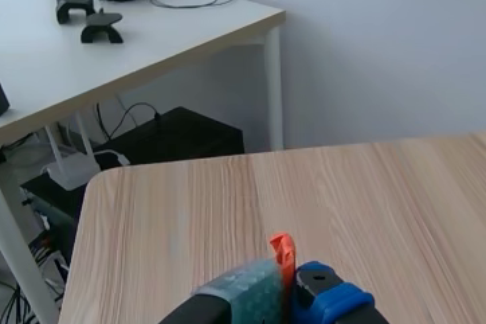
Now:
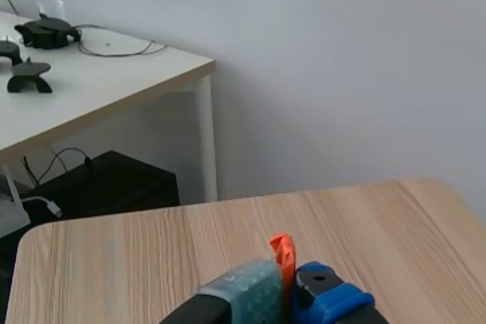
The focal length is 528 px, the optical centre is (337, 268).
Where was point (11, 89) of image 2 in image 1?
[84, 39]
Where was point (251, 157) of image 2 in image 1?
[318, 114]
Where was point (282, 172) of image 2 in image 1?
[349, 129]
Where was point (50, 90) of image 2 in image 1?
[121, 41]
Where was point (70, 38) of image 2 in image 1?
out of view
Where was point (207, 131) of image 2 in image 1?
[274, 85]
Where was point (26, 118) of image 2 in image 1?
[97, 67]
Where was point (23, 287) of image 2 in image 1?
[89, 228]
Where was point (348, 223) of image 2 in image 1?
[419, 176]
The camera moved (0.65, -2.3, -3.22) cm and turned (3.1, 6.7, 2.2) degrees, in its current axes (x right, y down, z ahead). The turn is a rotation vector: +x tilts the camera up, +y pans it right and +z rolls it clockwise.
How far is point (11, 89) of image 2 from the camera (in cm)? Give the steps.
Same point in image 1: (84, 39)
Lens distortion: too large to triangulate
Estimated depth ≈ 91.9 cm
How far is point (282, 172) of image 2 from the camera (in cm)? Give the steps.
Same point in image 1: (349, 129)
Lens distortion: small
With the camera's turn undone = (349, 129) rotated by (-3.1, -6.7, -2.2) degrees = (283, 159)
Disparity in y = 159 - 172 = -13 px
Pixels from centre = 159 - 268 = -109 px
Depth = (focal length * move down - pixels from centre * move ahead) / disparity = (528 * (-2.3) - (-109) * (-3.22)) / (-13) = (-1214.4 - 350.98) / (-13) = -1565.38 / (-13) = 120.4 cm
